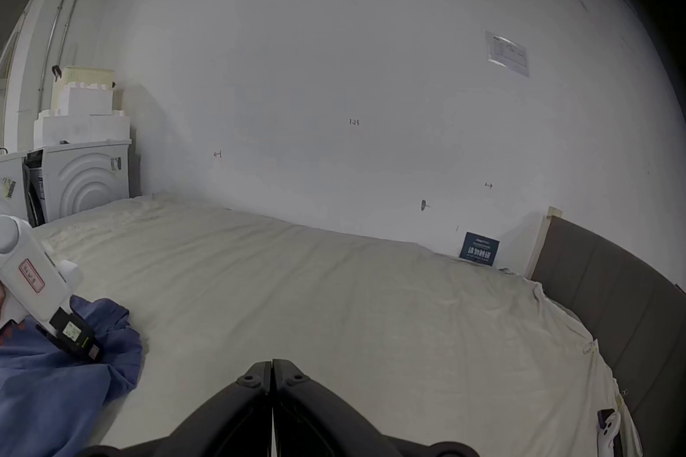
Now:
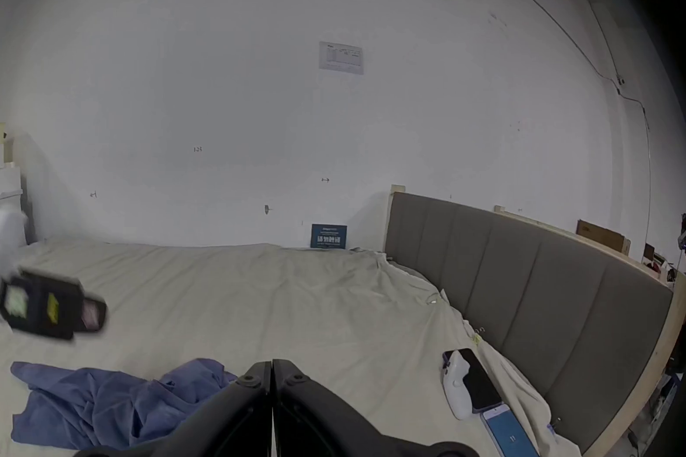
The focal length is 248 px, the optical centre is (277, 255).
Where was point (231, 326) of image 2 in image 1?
[427, 354]
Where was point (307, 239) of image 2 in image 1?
[458, 248]
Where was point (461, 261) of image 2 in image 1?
[620, 314]
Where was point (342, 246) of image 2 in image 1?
[490, 263]
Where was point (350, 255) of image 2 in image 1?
[504, 278]
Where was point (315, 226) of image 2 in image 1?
[469, 235]
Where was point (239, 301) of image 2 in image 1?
[424, 318]
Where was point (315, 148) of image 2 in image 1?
[482, 147]
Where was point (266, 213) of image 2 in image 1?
[421, 210]
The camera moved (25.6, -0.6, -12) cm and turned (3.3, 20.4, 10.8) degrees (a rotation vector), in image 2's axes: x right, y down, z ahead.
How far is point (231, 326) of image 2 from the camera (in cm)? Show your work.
Same point in image 1: (427, 354)
Lens distortion: too large to triangulate
Depth: about 54.4 cm
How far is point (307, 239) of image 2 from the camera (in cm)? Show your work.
Same point in image 1: (458, 248)
Lens distortion: too large to triangulate
Depth: about 121.3 cm
